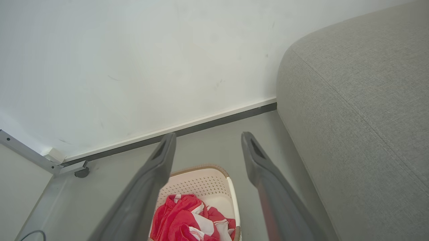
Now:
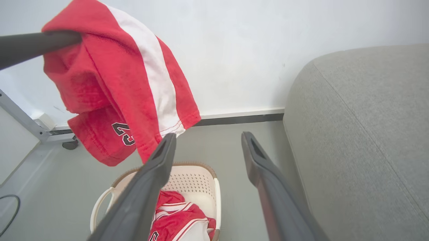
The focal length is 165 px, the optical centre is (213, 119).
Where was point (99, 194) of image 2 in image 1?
hidden
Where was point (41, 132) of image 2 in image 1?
[52, 166]
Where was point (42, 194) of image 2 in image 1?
[64, 224]
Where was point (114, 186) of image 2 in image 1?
hidden
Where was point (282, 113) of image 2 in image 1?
[275, 103]
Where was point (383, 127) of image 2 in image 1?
[363, 97]
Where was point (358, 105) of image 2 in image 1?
[337, 81]
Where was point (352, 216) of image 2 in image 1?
[351, 189]
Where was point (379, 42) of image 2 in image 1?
[355, 12]
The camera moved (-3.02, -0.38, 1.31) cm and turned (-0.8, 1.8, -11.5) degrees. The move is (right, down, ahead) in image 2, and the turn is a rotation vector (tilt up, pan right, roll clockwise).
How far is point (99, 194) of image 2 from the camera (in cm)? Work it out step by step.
In image 1: hidden, so can't triangulate
Depth by eye ≈ 58.7 cm
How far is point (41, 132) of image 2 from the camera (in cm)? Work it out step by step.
In image 1: (52, 166)
Lens distortion: too large to triangulate
Depth by eye ≈ 73.3 cm
